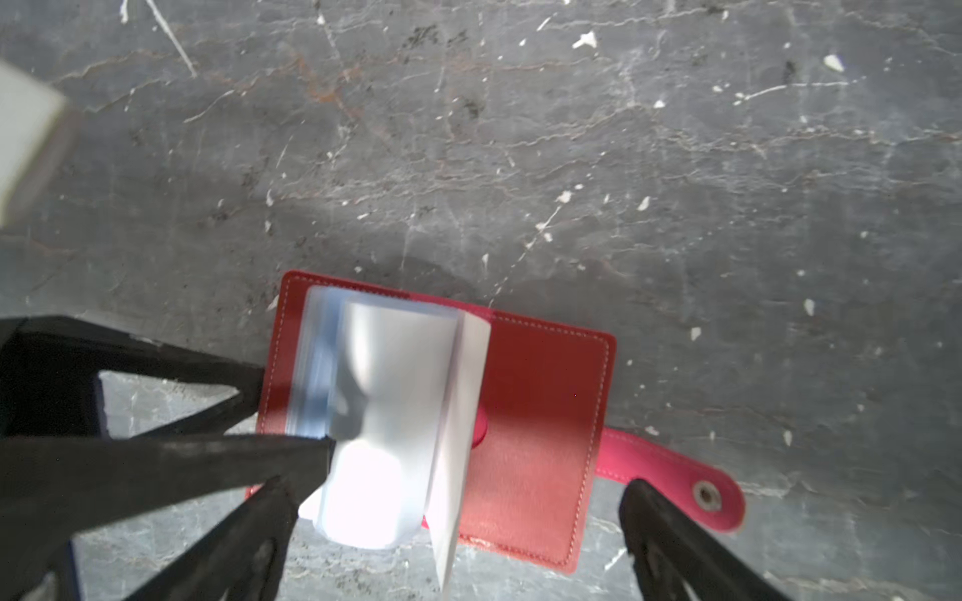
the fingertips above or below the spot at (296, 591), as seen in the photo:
Above
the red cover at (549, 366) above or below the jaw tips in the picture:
Above
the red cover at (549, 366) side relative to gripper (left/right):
Right
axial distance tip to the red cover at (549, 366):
64 millimeters
